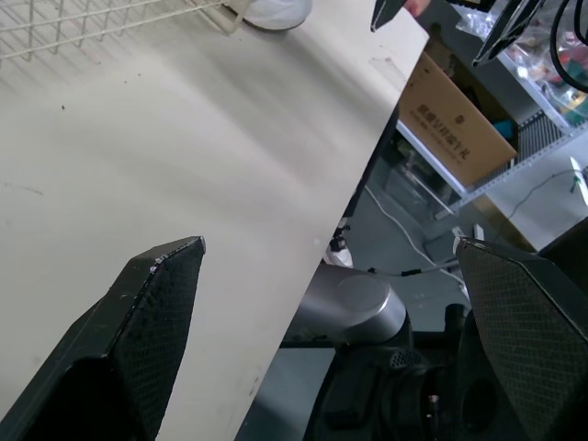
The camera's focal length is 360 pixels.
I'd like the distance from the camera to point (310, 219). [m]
0.23 meters
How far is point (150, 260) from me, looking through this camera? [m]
0.07 meters
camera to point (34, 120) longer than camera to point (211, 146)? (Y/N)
N
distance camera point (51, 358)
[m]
0.06 meters
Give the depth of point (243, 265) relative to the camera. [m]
0.18 meters
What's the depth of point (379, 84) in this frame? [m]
0.41 meters
